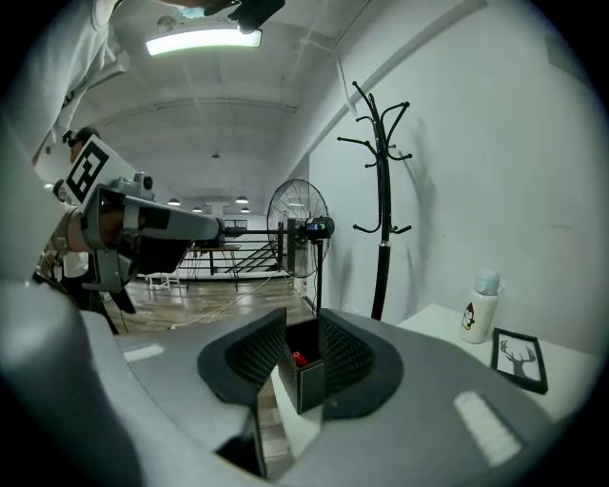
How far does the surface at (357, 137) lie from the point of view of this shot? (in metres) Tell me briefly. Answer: Roughly 0.95 meters.
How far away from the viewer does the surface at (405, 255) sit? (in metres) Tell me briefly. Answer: I'd estimate 0.65 meters.
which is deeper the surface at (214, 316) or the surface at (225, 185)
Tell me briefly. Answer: The surface at (225, 185), it's more distant.
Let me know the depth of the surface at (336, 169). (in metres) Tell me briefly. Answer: The surface at (336, 169) sits about 1.26 meters away.
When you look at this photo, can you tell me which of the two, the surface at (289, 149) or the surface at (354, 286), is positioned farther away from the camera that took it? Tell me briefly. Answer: Probably the surface at (289, 149).
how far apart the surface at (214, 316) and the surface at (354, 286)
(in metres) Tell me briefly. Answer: Approximately 1.66 meters.
